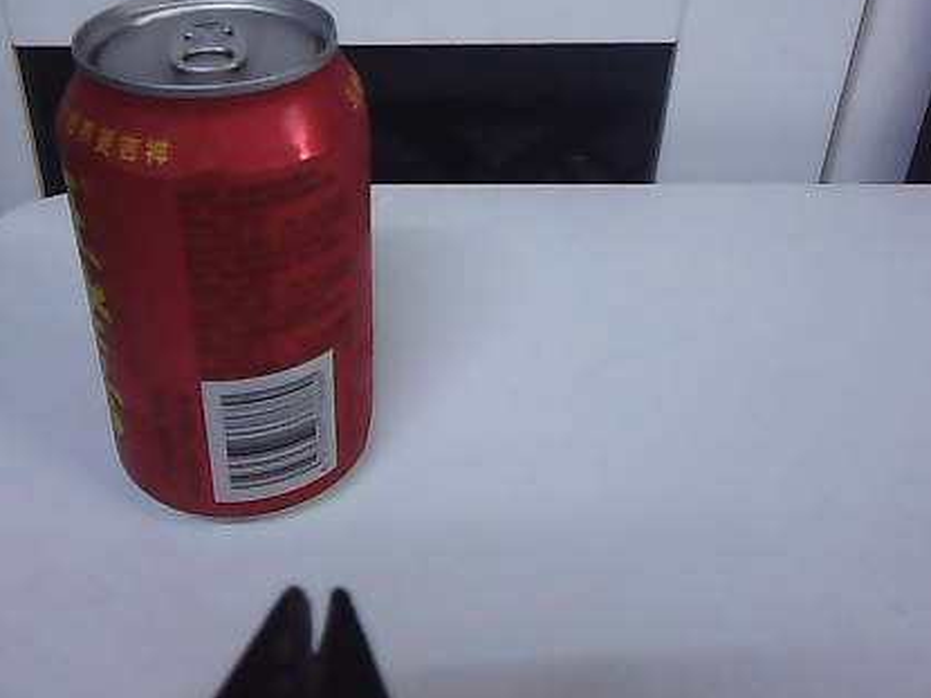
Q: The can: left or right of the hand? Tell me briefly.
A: With respect to the fingers, the can is located on the left.
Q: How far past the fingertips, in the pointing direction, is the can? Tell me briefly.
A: Looking down the gripper's axis, the fingertips are behind the can by 4.2 inches.
